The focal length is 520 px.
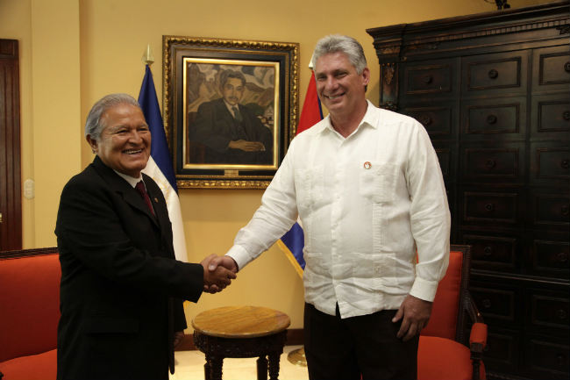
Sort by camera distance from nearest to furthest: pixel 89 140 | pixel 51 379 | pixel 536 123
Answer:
pixel 89 140 → pixel 51 379 → pixel 536 123

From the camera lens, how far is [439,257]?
1.93 metres

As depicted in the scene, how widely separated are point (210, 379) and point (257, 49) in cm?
274

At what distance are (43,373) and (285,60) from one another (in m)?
3.00

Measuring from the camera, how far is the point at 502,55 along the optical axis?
3.68m

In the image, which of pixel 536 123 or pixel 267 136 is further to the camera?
pixel 267 136

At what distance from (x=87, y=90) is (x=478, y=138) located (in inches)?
119

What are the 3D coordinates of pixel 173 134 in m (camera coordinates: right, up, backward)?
(-0.92, 0.45, -4.26)

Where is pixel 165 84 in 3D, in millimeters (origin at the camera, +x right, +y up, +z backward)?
(-969, 852, -4195)

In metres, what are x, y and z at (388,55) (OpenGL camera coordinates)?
(0.80, 1.04, -4.03)

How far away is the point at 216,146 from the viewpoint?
432 centimetres

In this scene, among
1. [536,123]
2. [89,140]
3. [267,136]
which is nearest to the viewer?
[89,140]

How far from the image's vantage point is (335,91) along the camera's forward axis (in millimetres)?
2088

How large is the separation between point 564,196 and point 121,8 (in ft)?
11.8

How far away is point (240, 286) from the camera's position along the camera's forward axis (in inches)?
176

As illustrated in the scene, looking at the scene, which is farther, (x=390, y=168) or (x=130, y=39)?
(x=130, y=39)

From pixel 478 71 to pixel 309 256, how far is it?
7.79 feet

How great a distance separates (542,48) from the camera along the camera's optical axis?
3547 millimetres

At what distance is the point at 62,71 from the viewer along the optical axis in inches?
157

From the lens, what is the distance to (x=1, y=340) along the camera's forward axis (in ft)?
8.29

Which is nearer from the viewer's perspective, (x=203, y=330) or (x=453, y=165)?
(x=203, y=330)

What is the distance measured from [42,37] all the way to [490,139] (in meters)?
3.44

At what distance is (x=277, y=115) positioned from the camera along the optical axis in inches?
173
